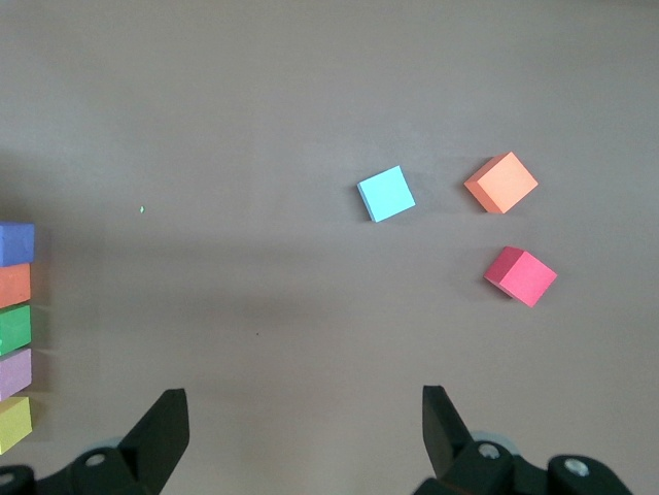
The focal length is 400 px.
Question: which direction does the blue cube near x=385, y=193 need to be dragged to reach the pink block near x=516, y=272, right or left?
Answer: Right

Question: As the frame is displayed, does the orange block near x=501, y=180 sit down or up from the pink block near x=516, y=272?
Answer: Up

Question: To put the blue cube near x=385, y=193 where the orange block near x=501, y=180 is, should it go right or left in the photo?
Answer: Right

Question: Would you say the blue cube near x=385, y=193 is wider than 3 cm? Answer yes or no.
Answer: Yes

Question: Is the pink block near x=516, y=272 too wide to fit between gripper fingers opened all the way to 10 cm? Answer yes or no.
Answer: No

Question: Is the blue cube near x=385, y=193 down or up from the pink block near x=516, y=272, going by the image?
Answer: Up

